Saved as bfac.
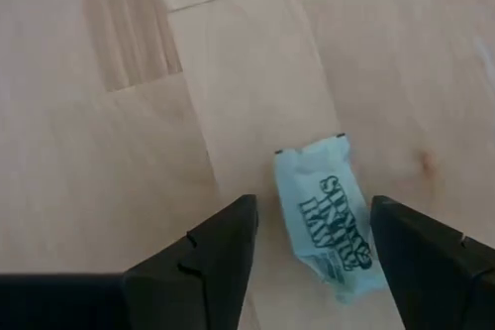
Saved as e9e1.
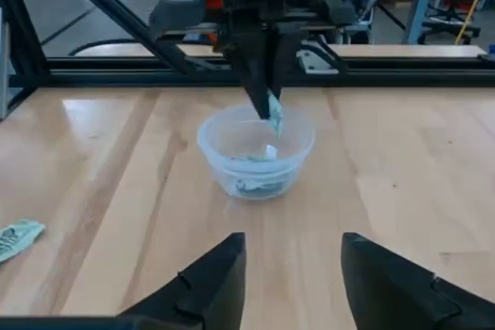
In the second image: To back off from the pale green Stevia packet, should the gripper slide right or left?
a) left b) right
b
